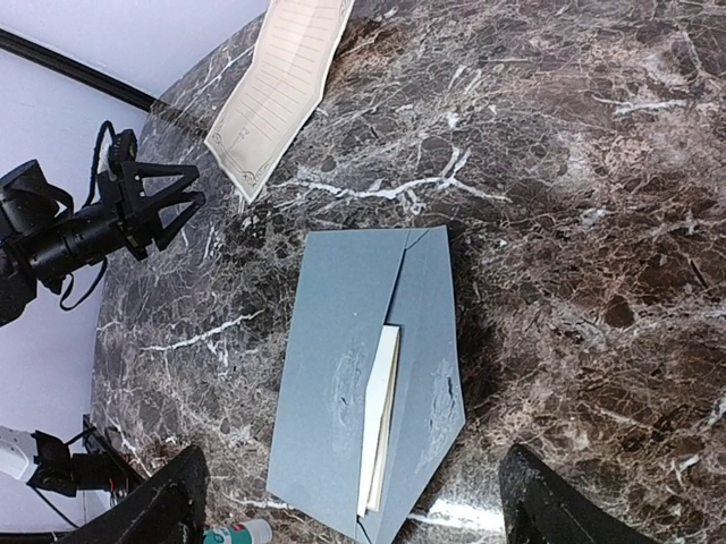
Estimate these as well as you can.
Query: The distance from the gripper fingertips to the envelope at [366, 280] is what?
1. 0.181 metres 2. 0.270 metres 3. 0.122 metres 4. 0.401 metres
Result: 1
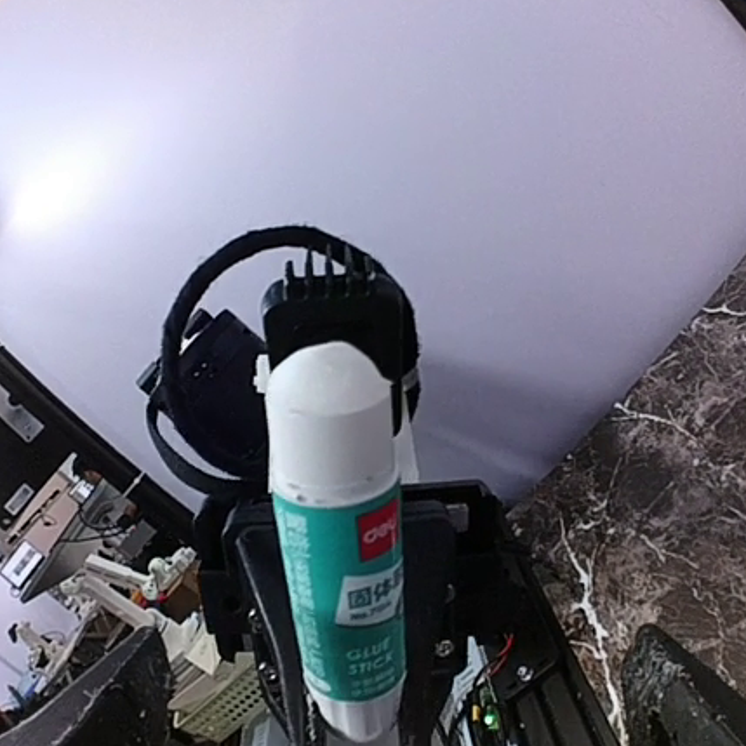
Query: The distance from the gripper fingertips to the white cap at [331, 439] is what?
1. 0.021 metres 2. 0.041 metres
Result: 2
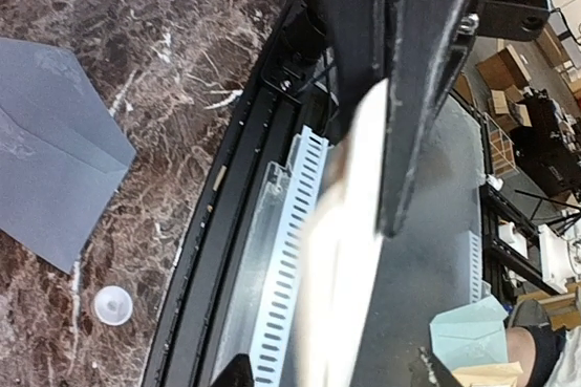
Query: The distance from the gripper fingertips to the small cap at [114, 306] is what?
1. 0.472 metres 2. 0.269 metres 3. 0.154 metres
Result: 3
